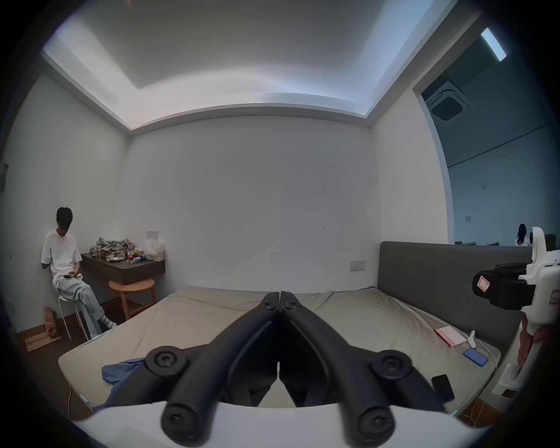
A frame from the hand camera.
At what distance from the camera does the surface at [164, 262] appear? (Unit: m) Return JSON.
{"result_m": 1.471}

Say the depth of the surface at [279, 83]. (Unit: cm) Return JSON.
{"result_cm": 145.1}

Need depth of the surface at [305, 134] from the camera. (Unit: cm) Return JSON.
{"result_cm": 160.9}

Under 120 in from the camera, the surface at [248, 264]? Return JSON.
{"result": true}

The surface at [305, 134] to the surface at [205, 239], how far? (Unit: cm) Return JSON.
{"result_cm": 149.2}

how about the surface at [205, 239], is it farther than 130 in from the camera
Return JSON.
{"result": false}

